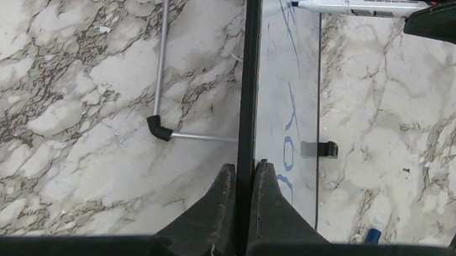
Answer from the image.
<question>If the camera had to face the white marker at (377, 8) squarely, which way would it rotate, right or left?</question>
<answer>right</answer>
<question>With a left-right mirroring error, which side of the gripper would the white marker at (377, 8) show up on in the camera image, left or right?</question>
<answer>left</answer>
